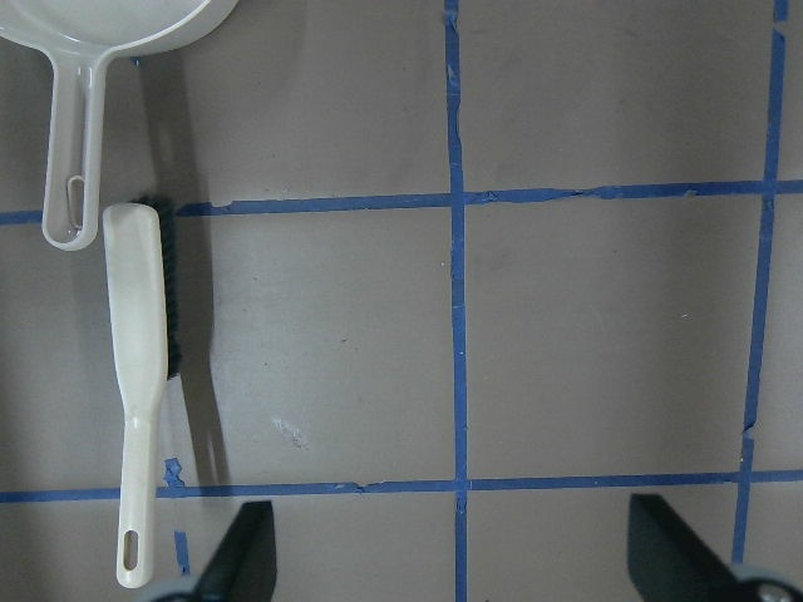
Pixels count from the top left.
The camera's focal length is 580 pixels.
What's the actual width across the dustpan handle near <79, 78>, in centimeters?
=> 3 cm
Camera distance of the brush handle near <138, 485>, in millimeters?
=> 419 mm
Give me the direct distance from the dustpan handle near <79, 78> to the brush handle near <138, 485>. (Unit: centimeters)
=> 28 cm
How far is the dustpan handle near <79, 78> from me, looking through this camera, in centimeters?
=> 39 cm
